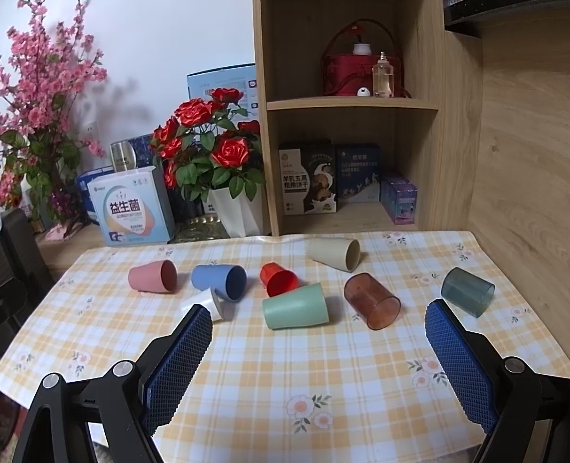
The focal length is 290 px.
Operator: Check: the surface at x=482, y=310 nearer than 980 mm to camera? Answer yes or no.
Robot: Yes
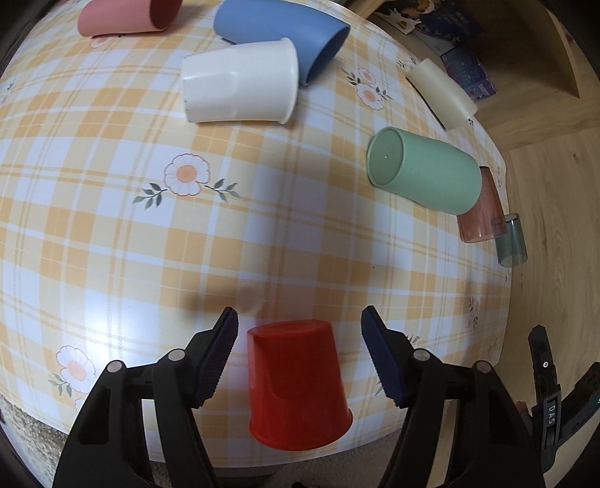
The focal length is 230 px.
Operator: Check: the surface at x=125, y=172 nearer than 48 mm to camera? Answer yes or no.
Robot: No
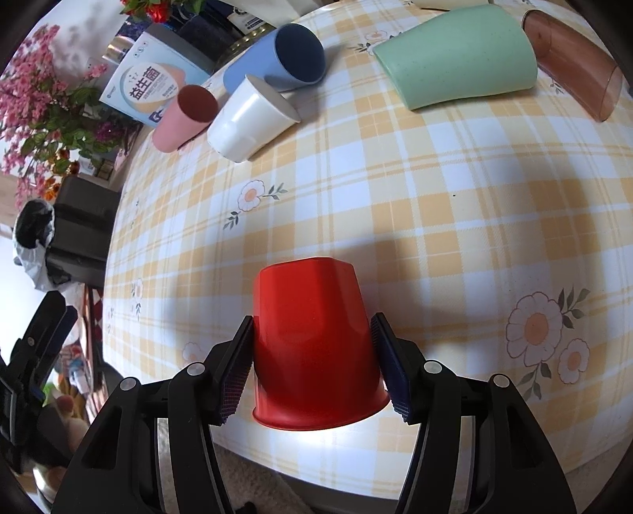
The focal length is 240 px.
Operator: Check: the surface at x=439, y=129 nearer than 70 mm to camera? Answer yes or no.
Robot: No
